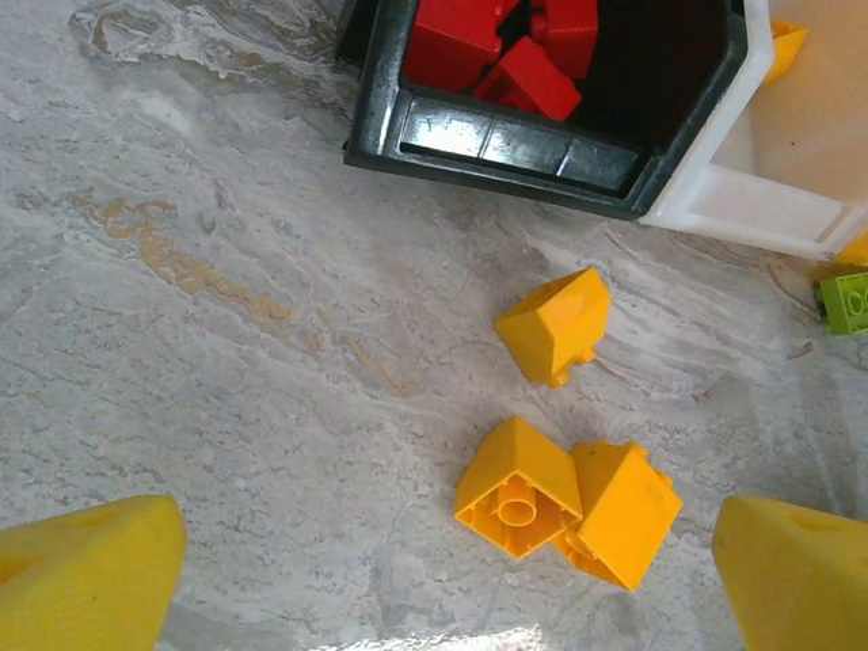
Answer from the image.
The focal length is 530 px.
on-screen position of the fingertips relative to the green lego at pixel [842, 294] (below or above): Below.
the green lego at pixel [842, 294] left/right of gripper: Right.
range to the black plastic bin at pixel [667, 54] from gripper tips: 19 centimeters.
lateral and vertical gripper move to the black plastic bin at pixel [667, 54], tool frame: 8 centimeters to the right / 8 centimeters up.
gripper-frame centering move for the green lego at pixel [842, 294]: 21 centimeters to the right / 4 centimeters down.
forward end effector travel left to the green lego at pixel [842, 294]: 20 centimeters.
